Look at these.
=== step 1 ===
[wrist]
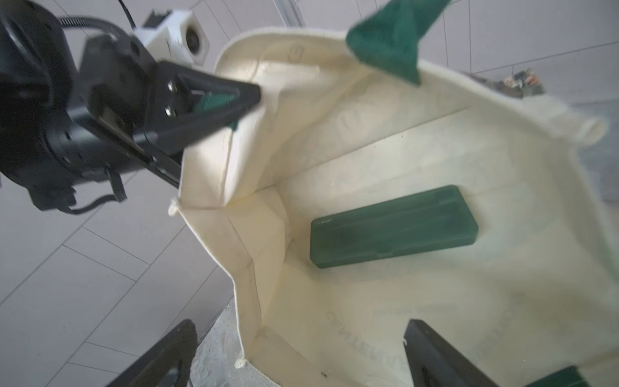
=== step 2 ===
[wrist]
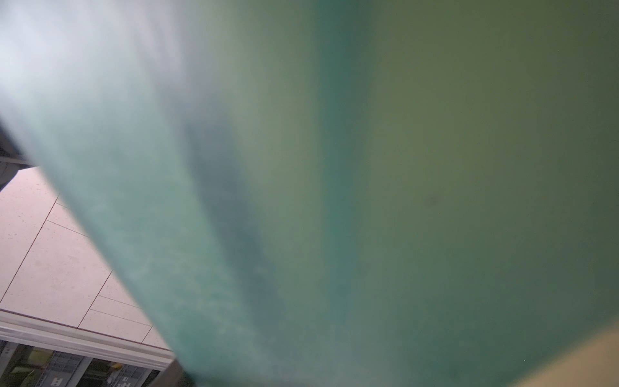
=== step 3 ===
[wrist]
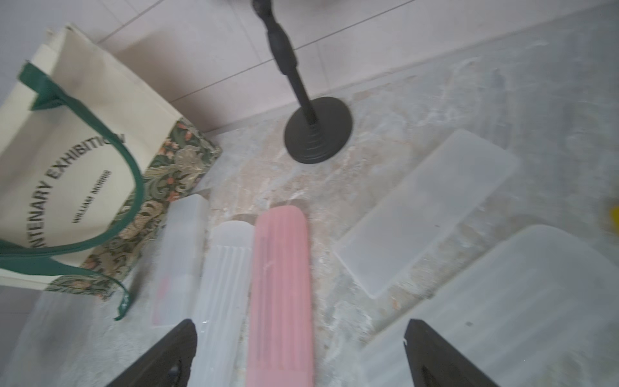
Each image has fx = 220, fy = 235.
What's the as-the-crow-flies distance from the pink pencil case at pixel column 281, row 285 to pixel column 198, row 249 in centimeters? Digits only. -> 17.8
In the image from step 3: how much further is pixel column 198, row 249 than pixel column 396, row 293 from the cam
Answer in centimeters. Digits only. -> 13.6
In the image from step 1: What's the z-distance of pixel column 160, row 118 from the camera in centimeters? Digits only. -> 14.8
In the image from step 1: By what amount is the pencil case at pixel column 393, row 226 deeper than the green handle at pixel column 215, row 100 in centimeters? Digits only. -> 8.6
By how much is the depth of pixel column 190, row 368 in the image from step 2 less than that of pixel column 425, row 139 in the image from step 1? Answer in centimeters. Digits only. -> 17.4
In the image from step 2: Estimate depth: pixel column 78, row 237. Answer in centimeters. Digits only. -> 43.9
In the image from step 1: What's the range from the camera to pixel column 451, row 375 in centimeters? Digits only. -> 6.6
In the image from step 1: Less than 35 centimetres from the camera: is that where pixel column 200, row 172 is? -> yes
